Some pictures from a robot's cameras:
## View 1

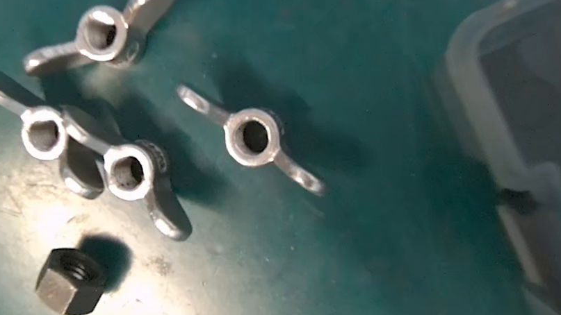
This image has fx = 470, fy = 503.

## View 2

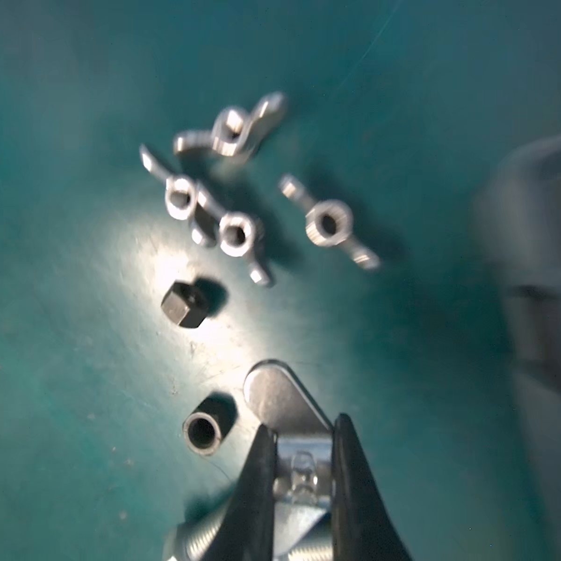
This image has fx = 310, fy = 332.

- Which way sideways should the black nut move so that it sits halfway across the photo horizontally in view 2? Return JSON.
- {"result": "right"}
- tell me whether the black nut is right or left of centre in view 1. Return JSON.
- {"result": "left"}
